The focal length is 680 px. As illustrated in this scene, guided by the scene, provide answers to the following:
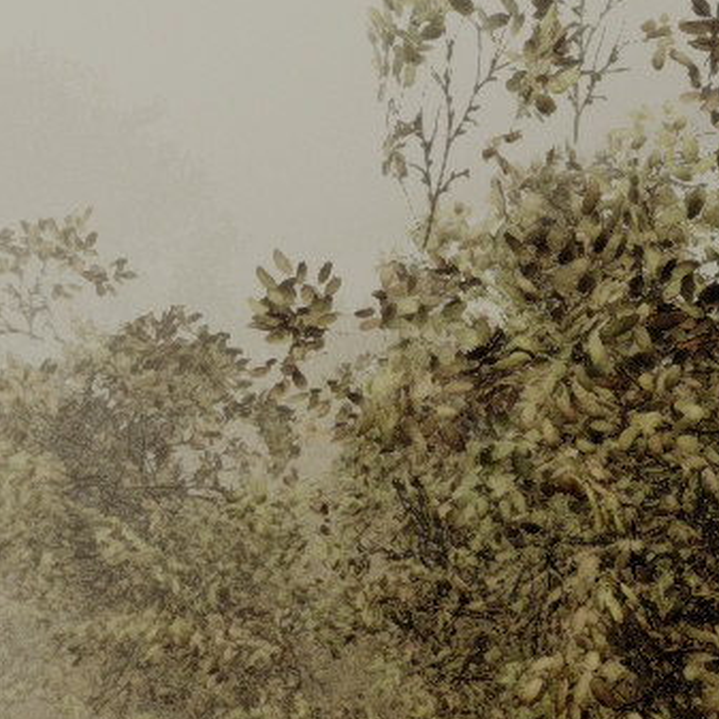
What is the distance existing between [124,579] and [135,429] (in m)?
2.24

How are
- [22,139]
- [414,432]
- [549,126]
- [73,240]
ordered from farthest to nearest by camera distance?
[549,126] > [22,139] > [73,240] > [414,432]

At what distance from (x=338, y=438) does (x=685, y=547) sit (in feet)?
7.99

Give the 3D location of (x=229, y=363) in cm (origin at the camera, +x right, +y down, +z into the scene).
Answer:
(-117, 9, 640)

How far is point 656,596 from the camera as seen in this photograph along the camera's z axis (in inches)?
160

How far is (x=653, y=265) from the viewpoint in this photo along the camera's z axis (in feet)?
11.6

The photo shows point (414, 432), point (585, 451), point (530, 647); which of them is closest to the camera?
point (414, 432)

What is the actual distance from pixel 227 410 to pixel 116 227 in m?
27.7

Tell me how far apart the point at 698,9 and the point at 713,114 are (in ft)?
5.54

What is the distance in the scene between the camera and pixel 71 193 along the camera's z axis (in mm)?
33052

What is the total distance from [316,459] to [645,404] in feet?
45.2

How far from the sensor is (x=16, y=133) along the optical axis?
29648 mm

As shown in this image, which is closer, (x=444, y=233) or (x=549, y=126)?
(x=444, y=233)

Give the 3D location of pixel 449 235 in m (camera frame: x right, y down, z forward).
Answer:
(0.61, -0.78, 4.64)

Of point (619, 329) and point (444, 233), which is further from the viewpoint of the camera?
point (444, 233)

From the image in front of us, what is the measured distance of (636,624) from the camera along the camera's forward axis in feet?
13.0

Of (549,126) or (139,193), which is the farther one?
(549,126)

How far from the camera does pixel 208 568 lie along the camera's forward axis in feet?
22.4

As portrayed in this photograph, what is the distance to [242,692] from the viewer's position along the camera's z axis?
700 cm

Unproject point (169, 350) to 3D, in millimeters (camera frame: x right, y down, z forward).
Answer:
(-1791, -25, 6758)
